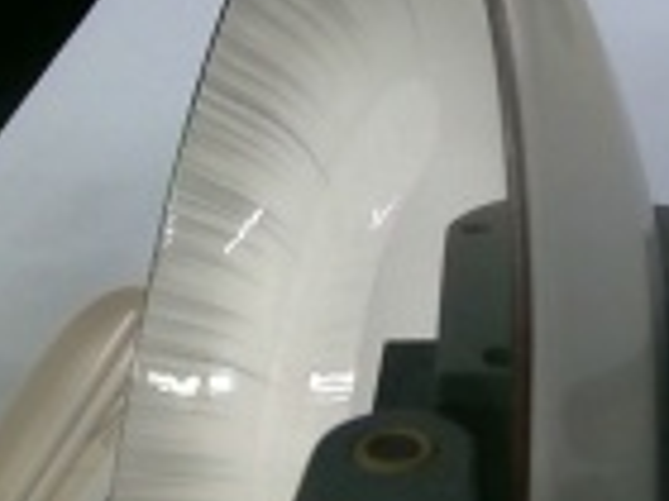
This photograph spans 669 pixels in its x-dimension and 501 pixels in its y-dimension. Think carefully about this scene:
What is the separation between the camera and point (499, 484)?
75mm

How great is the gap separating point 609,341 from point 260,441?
13.9cm

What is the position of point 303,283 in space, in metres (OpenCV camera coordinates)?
(-0.005, 0.006, 0.207)

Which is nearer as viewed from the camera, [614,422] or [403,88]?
[614,422]

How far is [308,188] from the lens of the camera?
20.3 cm

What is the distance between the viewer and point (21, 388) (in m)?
0.40

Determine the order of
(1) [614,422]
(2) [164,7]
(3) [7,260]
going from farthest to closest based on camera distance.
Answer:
(2) [164,7], (3) [7,260], (1) [614,422]

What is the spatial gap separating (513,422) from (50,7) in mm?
1027

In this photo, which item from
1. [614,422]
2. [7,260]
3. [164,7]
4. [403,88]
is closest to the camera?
[614,422]

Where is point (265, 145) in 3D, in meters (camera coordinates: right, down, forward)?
(-0.013, -0.020, 0.205)

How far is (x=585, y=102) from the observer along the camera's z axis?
0.293 feet

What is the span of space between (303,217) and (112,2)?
455 millimetres

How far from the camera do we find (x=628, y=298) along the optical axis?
0.08 m

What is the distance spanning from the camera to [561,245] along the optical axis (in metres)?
0.08

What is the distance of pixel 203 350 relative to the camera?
0.22 metres

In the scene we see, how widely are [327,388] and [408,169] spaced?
0.05 metres

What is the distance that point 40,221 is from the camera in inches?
20.02

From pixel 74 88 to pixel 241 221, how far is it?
39.5cm

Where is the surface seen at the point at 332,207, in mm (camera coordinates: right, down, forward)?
(0, -8, 200)

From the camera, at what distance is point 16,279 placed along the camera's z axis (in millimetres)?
490

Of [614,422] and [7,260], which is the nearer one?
[614,422]

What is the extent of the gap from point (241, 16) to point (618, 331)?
0.14 meters
